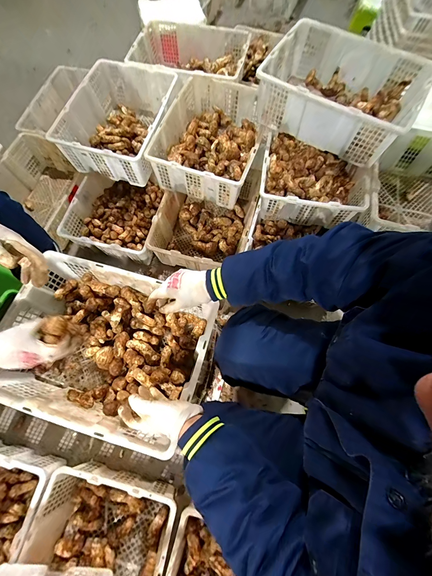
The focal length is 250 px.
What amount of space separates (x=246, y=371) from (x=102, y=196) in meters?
0.984

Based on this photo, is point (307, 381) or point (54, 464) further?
point (54, 464)

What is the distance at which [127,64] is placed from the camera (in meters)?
0.994

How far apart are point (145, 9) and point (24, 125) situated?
31.15 inches

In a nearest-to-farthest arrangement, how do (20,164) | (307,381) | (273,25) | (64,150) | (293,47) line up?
(307,381), (64,150), (293,47), (20,164), (273,25)

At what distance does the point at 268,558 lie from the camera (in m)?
0.290

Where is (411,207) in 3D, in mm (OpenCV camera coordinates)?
(775, -321, 983)

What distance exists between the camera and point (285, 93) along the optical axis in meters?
0.754

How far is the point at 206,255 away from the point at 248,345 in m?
0.626

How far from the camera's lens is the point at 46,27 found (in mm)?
1606

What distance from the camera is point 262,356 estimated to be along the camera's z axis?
1.546 feet

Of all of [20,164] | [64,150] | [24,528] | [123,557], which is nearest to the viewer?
[24,528]

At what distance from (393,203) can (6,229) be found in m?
1.240

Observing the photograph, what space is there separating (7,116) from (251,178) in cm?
148.3

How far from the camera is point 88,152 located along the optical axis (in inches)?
34.94

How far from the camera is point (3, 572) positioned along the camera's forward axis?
1.884 feet

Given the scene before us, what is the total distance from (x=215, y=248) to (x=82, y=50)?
1.830 metres

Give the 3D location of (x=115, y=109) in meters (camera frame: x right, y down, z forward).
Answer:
(-0.469, -0.831, 1.154)

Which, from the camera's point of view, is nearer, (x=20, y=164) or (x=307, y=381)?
(x=307, y=381)

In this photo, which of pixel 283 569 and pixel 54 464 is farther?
pixel 54 464

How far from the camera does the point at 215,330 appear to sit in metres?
0.919

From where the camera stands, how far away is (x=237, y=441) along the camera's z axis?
0.390 meters

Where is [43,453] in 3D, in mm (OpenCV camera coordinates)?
(-578, 554, 829)
